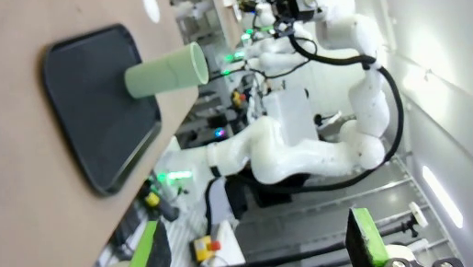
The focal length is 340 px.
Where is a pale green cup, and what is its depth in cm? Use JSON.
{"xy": [181, 69], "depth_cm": 64.4}
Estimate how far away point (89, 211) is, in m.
0.461
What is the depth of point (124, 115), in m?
0.647
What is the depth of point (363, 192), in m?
3.995
